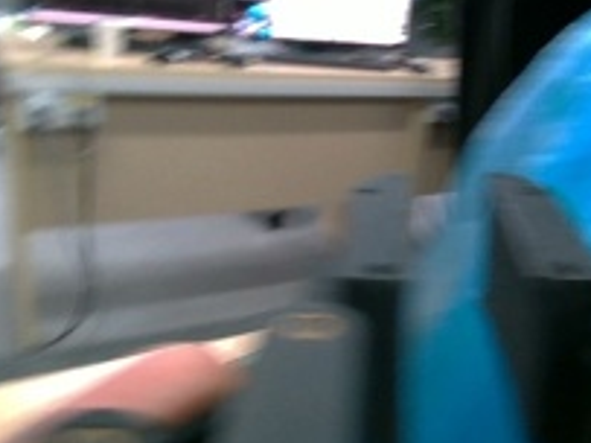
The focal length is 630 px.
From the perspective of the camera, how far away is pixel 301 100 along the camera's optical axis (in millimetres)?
1848

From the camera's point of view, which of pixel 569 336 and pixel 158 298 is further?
pixel 158 298

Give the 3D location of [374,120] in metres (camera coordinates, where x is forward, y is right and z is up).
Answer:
(1.984, 0.253, 0.319)

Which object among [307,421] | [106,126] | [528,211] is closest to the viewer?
[307,421]

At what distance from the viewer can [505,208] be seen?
0.097 metres

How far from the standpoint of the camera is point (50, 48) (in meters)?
1.753

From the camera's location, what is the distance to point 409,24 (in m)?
2.209

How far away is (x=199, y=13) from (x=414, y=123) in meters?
0.788

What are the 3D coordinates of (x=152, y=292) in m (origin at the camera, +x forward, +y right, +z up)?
(2.102, -0.440, -0.224)

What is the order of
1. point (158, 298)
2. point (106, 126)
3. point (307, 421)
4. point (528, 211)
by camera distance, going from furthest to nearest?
1. point (158, 298)
2. point (106, 126)
3. point (528, 211)
4. point (307, 421)

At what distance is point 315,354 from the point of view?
6.9 centimetres

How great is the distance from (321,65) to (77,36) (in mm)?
713

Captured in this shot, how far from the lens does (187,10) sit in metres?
2.068

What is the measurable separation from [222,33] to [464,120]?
0.909m

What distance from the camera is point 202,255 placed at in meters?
2.391

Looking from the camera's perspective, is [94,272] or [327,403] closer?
[327,403]

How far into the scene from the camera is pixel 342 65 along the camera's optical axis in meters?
2.054

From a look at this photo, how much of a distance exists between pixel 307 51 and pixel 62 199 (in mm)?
982

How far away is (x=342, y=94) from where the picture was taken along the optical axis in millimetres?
1896

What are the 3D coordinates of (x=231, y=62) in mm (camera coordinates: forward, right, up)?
(1849, -178, 458)

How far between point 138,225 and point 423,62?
4.191ft

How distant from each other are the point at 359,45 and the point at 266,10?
13.45 inches
